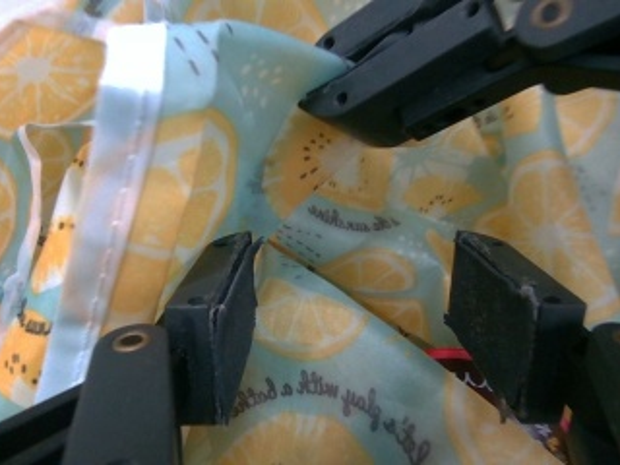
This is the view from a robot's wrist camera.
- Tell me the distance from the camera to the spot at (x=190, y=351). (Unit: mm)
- 63 mm.
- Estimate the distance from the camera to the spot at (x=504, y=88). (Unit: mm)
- 76 mm, roughly.
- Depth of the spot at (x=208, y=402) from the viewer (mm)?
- The spot at (x=208, y=402) sits about 64 mm away.
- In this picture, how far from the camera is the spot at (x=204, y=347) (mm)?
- 63 mm from the camera.
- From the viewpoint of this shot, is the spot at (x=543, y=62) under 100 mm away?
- yes
